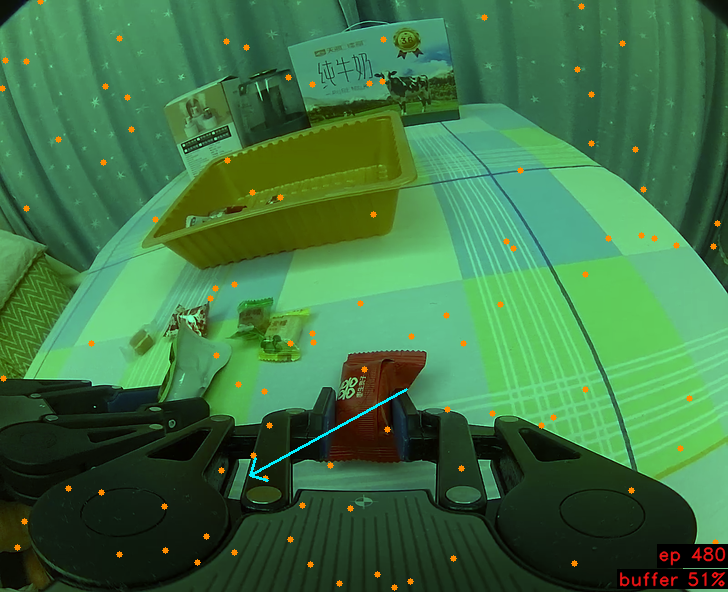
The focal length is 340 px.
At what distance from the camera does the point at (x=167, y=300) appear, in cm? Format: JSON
{"result_cm": 32}

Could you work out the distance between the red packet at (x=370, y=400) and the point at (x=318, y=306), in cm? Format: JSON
{"result_cm": 13}

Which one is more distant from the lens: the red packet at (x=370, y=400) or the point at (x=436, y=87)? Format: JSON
{"result": "point at (x=436, y=87)"}

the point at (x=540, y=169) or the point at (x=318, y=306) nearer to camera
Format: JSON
{"result": "point at (x=318, y=306)"}

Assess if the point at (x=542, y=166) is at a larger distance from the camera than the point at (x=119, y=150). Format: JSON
{"result": false}

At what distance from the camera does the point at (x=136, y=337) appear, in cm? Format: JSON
{"result_cm": 27}

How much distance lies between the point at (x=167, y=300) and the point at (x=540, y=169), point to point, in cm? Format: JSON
{"result_cm": 45}

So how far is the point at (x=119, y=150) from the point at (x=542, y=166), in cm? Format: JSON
{"result_cm": 105}

